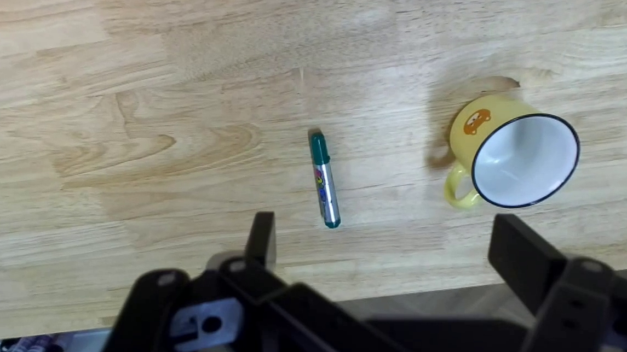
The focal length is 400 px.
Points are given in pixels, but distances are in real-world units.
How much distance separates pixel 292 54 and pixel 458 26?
6.44 inches

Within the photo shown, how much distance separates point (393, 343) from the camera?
77 millimetres

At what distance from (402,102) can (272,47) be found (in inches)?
5.78

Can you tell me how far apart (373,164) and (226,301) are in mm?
364

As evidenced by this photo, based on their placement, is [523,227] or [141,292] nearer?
[141,292]

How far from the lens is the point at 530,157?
0.423 metres

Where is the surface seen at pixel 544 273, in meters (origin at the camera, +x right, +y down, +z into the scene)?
(0.072, 0.030, 0.126)

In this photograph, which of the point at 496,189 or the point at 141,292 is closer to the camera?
the point at 141,292

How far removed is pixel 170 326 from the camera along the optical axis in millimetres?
93

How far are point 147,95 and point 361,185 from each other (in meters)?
0.253

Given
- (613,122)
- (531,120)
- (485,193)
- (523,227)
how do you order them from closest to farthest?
(523,227), (485,193), (531,120), (613,122)

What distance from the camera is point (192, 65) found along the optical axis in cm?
40.3

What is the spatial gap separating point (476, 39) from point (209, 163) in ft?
1.011

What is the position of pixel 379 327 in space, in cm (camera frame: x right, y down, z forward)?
(1.4, 3.4, 8.8)

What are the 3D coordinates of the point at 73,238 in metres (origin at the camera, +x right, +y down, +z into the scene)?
(-0.298, 0.077, 0.496)

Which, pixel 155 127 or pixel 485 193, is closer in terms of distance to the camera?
pixel 485 193

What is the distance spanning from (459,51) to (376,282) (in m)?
0.308

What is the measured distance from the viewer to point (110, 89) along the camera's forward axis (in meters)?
0.412

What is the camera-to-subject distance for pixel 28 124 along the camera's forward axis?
427mm

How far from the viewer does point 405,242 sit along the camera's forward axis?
512mm

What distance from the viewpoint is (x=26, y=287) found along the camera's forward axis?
530 mm

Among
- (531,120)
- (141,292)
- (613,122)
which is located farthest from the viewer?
(613,122)

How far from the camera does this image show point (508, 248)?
0.479 ft
